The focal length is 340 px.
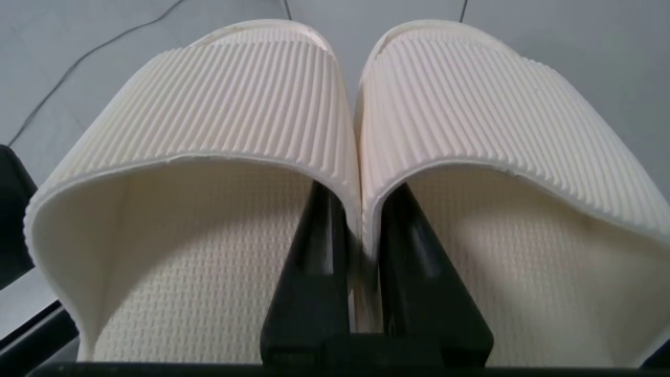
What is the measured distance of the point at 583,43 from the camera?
230 millimetres

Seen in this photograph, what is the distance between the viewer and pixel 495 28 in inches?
10.75

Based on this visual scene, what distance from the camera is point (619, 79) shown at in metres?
0.23

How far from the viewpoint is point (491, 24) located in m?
0.27

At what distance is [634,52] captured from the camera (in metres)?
0.21

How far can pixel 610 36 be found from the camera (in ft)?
0.71

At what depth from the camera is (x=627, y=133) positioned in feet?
0.80

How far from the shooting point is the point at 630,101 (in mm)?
230
